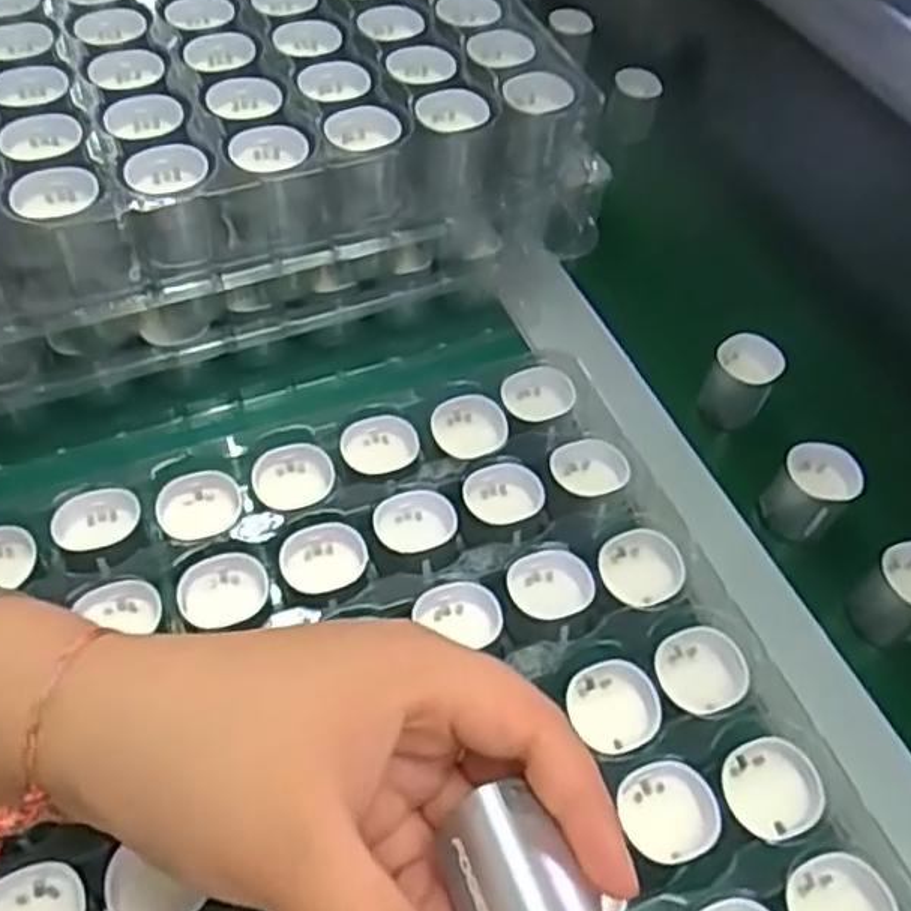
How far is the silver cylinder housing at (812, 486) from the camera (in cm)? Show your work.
Edge pixels: (767, 530), (847, 451)
Physical size ≈ 4.9 cm
Size in the image = √((847 − 767)² + (530 − 451)²) = 112 px
Focal length ≈ 900 px
Depth = focal length × physical size / size in the image = 900 × 4.9 / 112 = 39.4 cm
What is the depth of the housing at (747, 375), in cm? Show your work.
Edge pixels: (766, 337), (711, 423)
Physical size ≈ 4.8 cm
Size in the image = √((766 − 711)² + (423 − 337)²) = 102 px
Depth = focal length × physical size / size in the image = 900 × 4.8 / 102 = 42.4 cm
